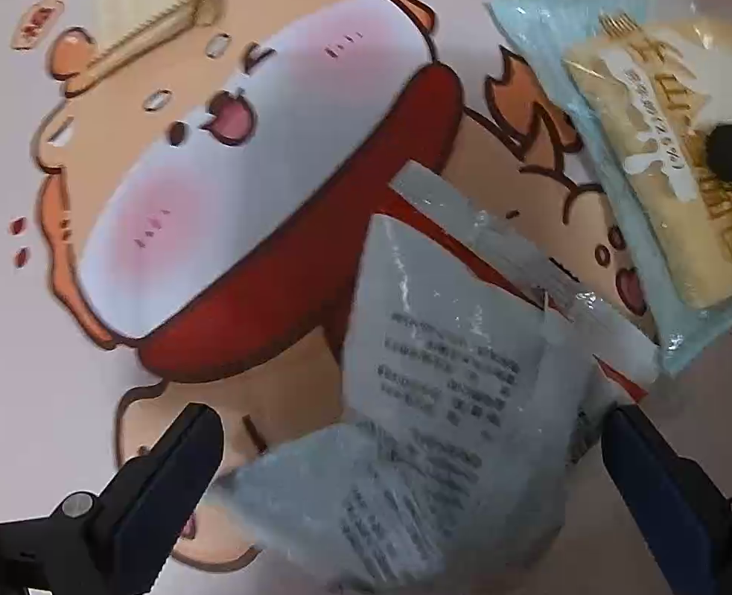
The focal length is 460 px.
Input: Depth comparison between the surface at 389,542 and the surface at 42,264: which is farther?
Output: the surface at 42,264
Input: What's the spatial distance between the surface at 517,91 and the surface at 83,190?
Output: 17 centimetres
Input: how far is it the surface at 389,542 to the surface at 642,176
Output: 12 centimetres
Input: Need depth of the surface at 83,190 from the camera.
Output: 15 centimetres
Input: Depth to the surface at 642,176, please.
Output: 12 centimetres
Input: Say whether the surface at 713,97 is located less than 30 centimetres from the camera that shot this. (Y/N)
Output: Y
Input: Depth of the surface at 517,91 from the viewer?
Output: 15 centimetres
